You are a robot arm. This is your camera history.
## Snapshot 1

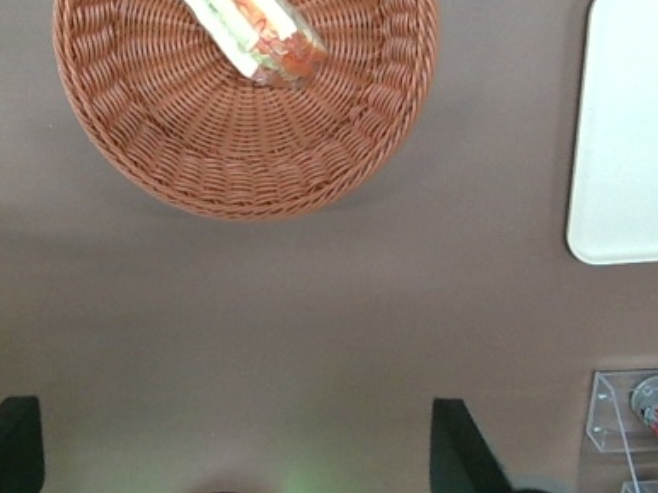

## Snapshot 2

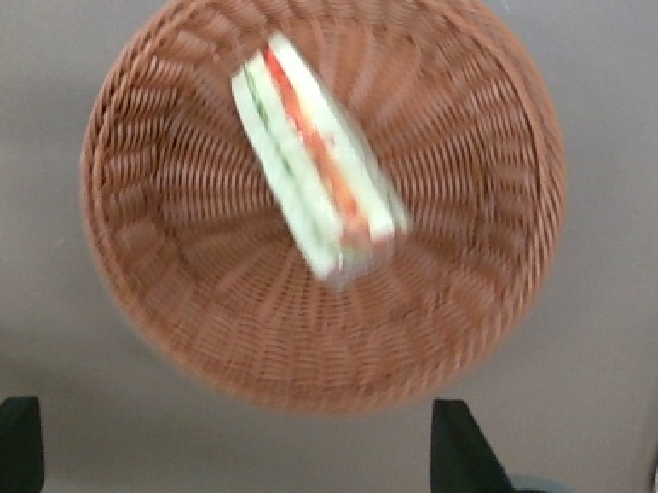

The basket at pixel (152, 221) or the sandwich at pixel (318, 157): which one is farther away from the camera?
The basket
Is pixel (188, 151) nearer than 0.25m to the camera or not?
Nope
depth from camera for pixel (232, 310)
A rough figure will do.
0.47m
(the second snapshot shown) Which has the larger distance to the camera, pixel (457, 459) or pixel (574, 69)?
Pixel (574, 69)
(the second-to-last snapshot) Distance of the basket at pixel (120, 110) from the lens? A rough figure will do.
0.53m
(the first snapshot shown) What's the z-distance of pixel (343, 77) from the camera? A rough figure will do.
0.55m
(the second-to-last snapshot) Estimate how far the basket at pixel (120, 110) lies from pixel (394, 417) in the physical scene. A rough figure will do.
0.42m
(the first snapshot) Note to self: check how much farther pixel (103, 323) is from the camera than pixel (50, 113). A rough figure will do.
0.09m
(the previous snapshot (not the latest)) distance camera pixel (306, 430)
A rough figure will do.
0.71m
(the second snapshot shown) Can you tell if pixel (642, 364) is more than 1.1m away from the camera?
Nope
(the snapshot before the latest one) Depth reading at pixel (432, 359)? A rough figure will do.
0.69m
